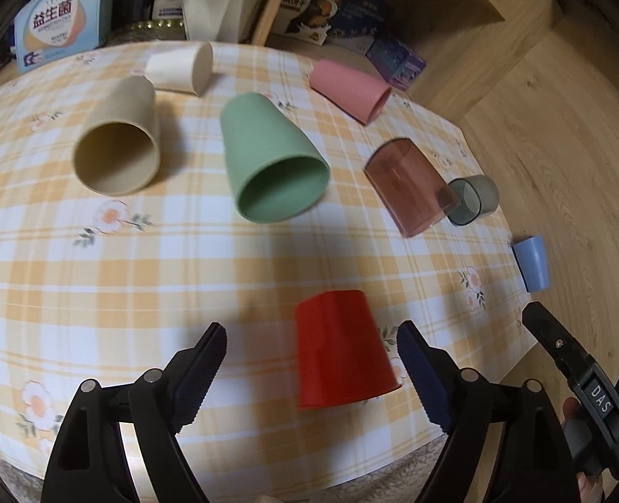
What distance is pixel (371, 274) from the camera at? 224 mm
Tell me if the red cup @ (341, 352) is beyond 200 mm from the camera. no
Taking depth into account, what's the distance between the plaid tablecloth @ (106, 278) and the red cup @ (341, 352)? 164 mm
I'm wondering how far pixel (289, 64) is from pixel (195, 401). 456 mm
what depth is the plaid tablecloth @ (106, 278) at 135 mm
